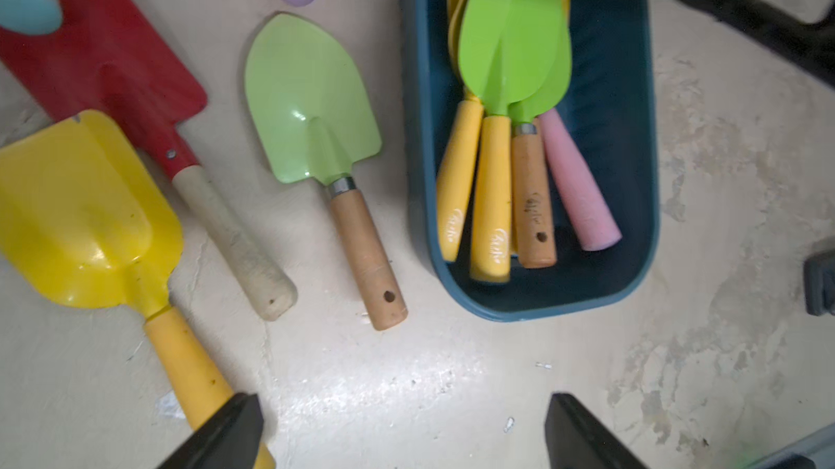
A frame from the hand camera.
Input: In normalised coordinates running from -1 at the right edge to +1 at the left edge, is the dark teal storage box located at column 607, row 106's horizontal coordinate negative or positive?
A) negative B) positive
Output: A
Input: If y increases upward from the bottom of the image, is the y of the shovel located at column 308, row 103 minus the y of the yellow handle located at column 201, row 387 positive or negative?
A) negative B) positive
Output: B
Input: Sweeping upward from the bottom border of the picture, would the yellow handle be reached after the shovel?
A) yes B) no
Output: B
